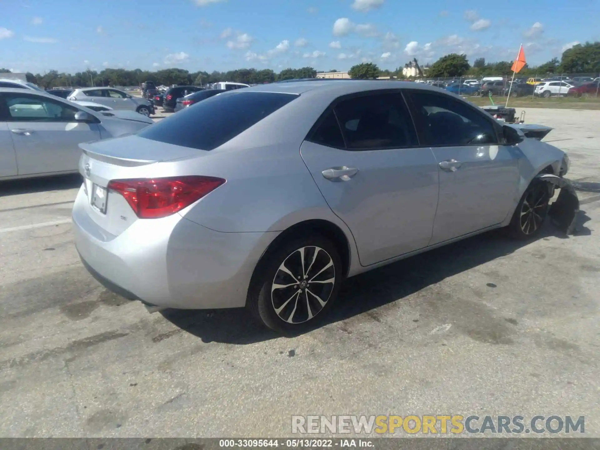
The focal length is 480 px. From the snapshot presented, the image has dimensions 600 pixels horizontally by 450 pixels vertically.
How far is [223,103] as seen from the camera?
12.2 ft

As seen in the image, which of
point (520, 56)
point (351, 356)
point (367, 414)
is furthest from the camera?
point (520, 56)

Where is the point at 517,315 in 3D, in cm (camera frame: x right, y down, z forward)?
(165, 69, 363)

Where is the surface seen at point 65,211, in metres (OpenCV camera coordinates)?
(-3.15, -0.18, 6.41)

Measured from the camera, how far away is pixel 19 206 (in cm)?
671

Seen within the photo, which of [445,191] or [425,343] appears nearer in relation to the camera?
[425,343]

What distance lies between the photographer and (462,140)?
13.9 ft

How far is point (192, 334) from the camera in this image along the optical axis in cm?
334

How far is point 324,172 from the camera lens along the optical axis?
125 inches

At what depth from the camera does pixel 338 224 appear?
3.27 metres

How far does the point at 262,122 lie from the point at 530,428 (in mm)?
2359

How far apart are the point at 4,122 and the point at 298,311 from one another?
245 inches

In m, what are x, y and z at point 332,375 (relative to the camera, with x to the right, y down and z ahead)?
(0.19, 0.91, 2.88)

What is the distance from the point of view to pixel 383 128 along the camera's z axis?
3.69 m

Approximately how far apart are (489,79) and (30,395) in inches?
1898

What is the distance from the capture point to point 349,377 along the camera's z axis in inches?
113

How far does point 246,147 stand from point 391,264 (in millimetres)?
2223

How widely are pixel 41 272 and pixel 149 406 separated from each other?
2.42m

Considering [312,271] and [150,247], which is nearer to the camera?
[150,247]

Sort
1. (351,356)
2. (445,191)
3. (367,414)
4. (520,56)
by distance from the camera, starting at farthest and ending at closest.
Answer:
(520,56) > (445,191) > (351,356) > (367,414)

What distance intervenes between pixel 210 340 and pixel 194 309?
392 mm

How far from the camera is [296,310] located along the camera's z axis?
10.8 feet

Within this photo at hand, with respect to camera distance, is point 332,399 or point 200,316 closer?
point 332,399
